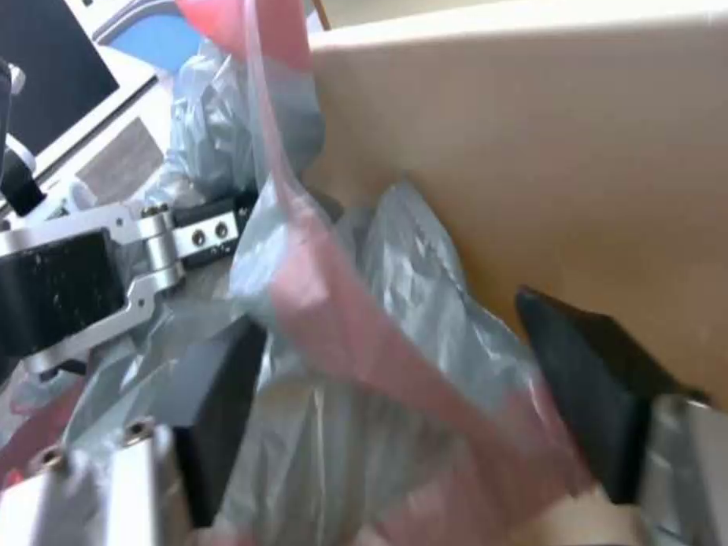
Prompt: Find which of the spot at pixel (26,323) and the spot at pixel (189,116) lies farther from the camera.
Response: The spot at pixel (189,116).

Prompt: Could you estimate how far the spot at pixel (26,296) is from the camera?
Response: 124 mm.

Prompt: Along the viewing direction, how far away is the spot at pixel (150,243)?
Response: 156 mm.

